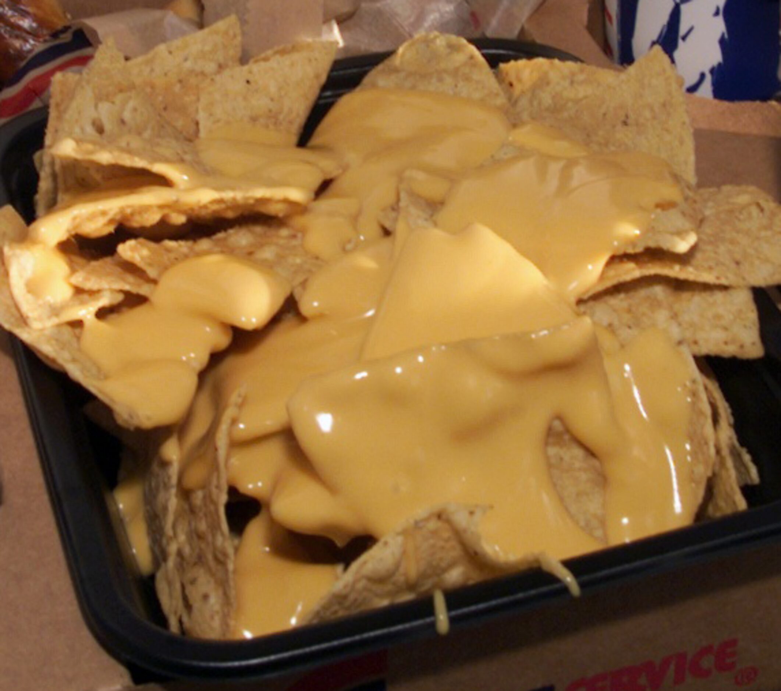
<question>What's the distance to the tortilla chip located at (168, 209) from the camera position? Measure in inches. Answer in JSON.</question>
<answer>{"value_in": 15}</answer>
